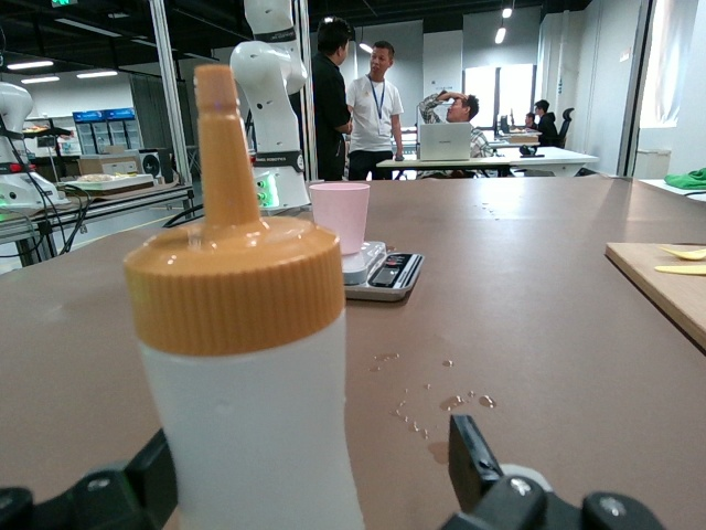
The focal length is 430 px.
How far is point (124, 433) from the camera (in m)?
0.282
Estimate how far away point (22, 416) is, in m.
0.304
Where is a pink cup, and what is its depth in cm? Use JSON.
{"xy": [339, 203], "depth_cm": 50.8}
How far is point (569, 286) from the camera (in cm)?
51.0
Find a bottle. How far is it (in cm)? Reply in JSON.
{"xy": [238, 298], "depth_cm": 8.2}
